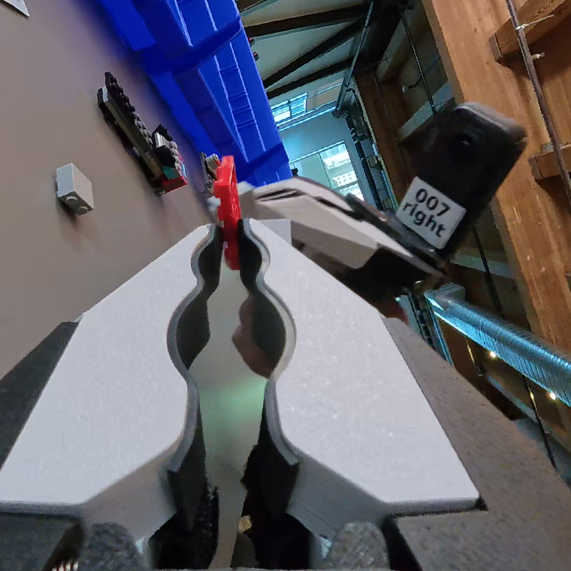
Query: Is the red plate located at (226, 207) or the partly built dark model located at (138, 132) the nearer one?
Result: The red plate.
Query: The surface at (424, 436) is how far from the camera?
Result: 7.6 centimetres.
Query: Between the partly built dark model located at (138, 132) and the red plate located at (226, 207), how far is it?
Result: 21.6 centimetres.
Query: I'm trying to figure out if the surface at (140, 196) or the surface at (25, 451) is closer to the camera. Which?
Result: The surface at (25, 451).
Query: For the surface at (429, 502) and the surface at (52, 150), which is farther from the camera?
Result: The surface at (52, 150).
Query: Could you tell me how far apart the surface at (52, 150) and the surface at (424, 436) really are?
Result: 20.8 centimetres.
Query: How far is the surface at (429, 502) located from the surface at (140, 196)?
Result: 29.4 centimetres.
